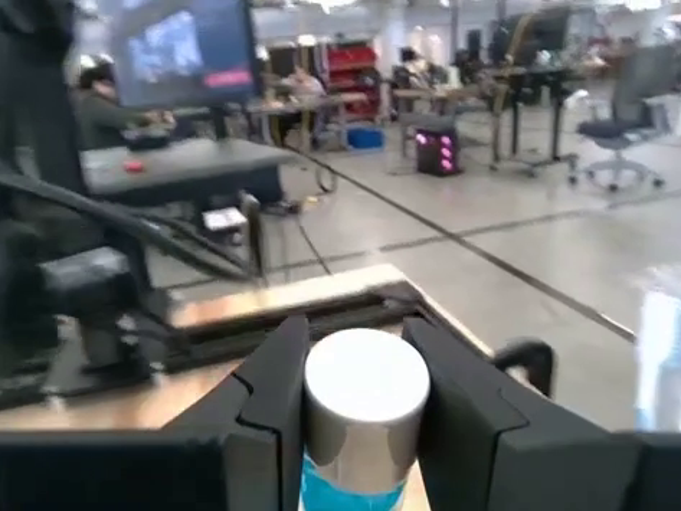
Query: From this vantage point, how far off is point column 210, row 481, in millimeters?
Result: It's 35 mm away.
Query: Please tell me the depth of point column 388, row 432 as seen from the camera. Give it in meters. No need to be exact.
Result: Estimated at 0.08 m.
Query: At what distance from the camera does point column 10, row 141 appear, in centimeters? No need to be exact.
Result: Its depth is about 32 cm.
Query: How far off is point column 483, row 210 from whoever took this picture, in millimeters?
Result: Its depth is about 3752 mm.
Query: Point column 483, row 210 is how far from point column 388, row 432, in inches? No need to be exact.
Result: Somewhere around 152 in.
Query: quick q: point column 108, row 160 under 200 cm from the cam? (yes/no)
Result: Yes
